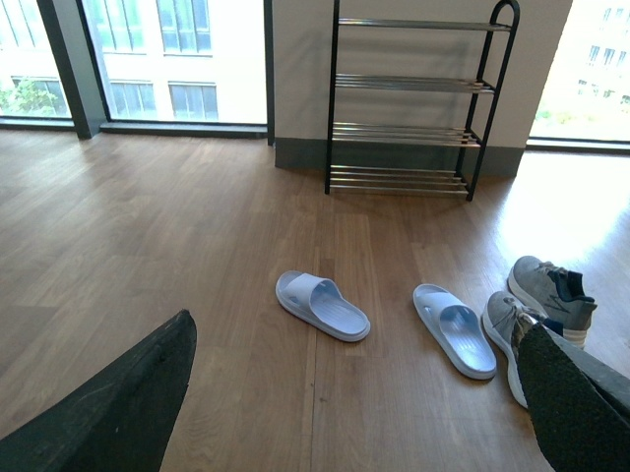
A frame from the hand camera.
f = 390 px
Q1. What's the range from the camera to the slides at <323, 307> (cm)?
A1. About 81.5 cm.

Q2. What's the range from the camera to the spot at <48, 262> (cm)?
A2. About 98.7 cm.

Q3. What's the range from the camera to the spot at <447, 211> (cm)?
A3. About 124.8 cm.

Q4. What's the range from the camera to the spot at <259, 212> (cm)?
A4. About 122.6 cm.

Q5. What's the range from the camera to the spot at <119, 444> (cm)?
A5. About 6.9 cm.

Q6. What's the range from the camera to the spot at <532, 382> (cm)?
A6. About 8.9 cm.

